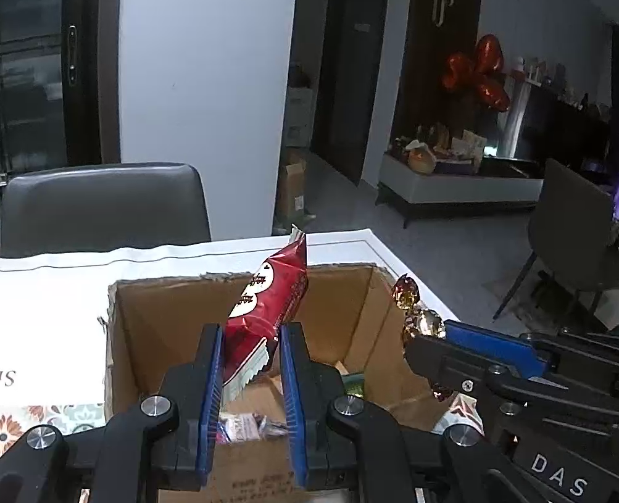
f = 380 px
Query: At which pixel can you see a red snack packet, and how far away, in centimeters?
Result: (x=271, y=294), 13.1 centimetres
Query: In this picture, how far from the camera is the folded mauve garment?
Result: This image doesn't seem to have a folded mauve garment in it.
